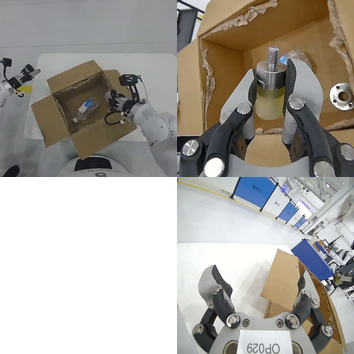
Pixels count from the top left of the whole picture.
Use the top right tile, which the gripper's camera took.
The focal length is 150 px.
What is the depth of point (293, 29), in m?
0.399
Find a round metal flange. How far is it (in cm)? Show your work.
Location: (343, 97)
Edge pixels: (337, 83), (345, 110)
Size in pixels = √((345 − 337)² + (110 − 83)²) = 28 px
True size ≈ 5.9 cm
Distance = focal length × true size / size in pixels = 150 × 5.9 / 28 = 31.6 cm
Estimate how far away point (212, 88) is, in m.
0.358
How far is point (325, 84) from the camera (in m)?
0.346
